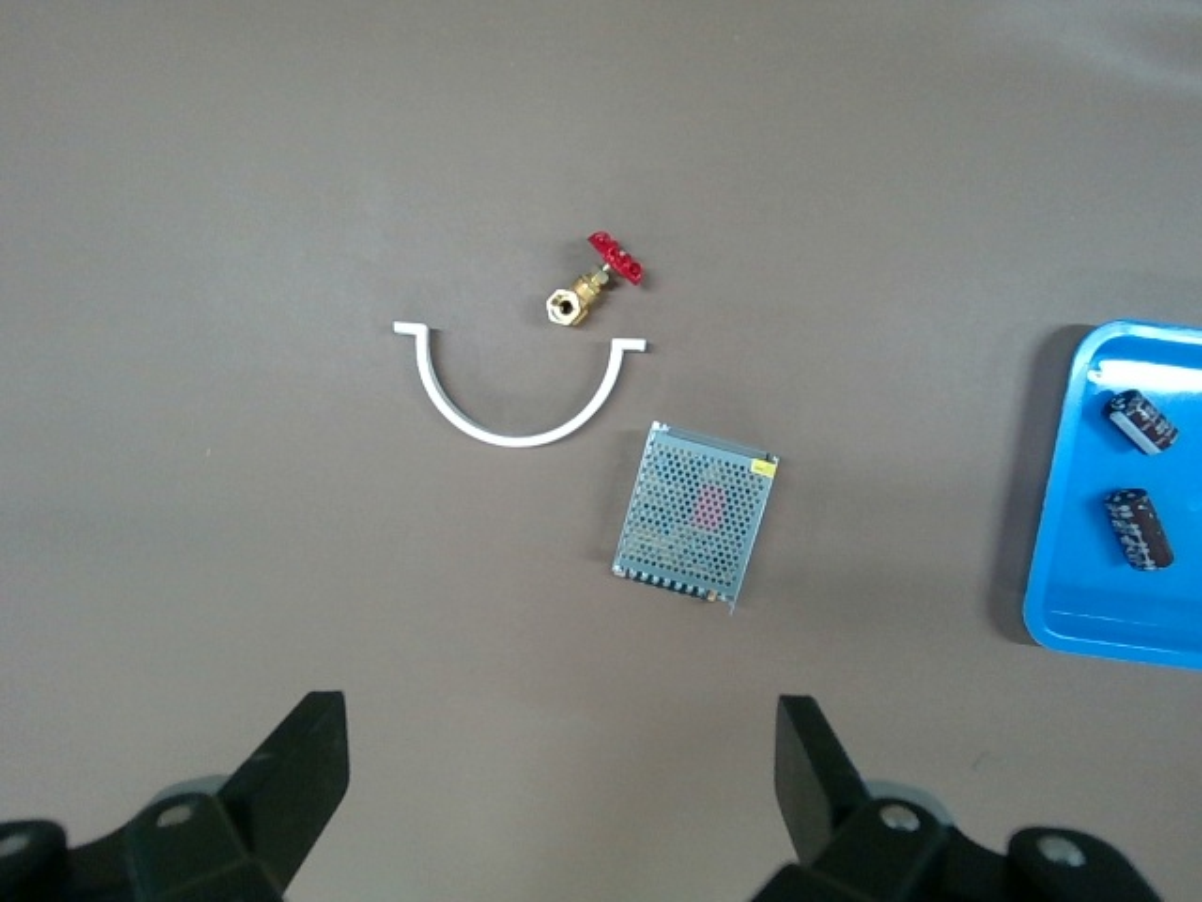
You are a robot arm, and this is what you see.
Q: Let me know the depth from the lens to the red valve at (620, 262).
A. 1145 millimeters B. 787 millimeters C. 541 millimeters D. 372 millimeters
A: C.
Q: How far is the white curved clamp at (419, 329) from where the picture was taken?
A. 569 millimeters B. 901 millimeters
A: A.
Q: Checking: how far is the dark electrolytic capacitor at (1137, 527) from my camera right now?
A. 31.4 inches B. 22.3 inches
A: B.
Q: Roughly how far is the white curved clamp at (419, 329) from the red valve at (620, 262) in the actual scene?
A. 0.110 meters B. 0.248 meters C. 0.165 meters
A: C.
